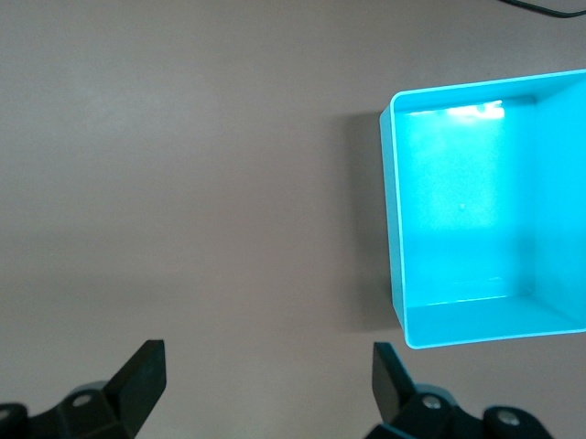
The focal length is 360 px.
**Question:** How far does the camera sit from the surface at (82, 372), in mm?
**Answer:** 579 millimeters.

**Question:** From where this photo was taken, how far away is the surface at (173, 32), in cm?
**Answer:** 48.7 centimeters.

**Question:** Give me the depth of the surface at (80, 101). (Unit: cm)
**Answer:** 50.4 centimeters.

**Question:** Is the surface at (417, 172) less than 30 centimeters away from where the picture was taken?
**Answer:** Nope.

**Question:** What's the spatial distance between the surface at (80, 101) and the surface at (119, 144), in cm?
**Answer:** 7.9 centimeters.

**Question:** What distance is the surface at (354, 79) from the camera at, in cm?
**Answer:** 49.6 centimeters.

